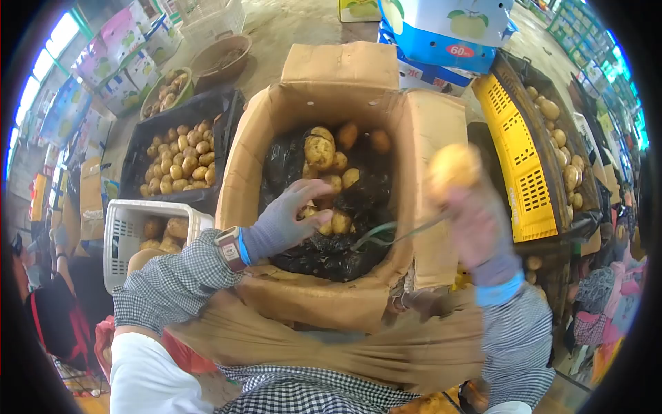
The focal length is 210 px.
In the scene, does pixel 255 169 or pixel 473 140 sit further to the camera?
pixel 473 140

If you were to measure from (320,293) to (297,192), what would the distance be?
173 millimetres

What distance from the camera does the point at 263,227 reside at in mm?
277

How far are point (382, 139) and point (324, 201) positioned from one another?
261mm

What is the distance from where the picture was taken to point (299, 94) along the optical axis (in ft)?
1.596

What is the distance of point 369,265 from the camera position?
0.504 meters

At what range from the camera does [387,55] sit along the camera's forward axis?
0.422 metres

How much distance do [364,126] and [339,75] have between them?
248mm

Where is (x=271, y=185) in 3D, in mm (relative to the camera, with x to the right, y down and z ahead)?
(-156, -42, 543)

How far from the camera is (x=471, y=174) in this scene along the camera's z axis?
0.201m

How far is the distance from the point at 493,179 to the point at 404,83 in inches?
16.41

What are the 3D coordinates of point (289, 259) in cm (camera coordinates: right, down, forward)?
(-11.3, 15.6, 55.2)

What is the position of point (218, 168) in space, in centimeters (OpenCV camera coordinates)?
(-30.2, -8.9, 50.9)

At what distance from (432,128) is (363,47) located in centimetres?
26.9

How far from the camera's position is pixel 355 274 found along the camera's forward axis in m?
0.495

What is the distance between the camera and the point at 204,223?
49.1cm

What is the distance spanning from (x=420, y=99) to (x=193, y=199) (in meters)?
0.648

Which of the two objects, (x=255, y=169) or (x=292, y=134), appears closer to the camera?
(x=255, y=169)

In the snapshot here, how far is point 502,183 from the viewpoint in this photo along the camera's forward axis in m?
0.508

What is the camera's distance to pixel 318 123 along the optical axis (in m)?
0.613
